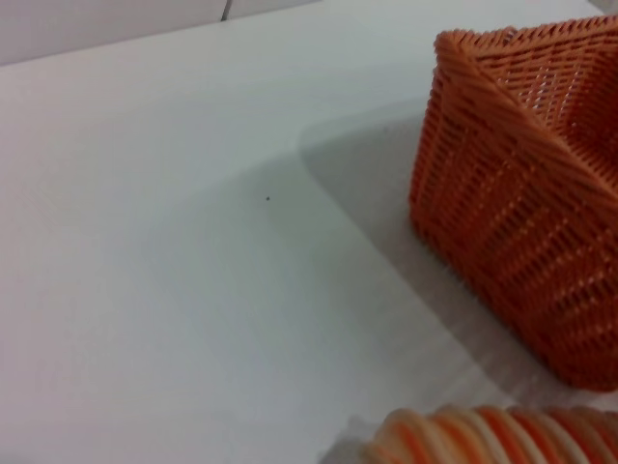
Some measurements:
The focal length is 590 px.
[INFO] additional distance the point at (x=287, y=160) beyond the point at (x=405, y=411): 9 cm
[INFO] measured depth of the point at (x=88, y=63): 31 cm
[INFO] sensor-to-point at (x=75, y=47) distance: 31 cm
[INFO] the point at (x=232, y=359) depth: 23 cm
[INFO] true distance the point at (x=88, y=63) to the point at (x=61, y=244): 12 cm
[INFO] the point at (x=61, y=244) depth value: 23 cm
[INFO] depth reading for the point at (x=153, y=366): 21 cm
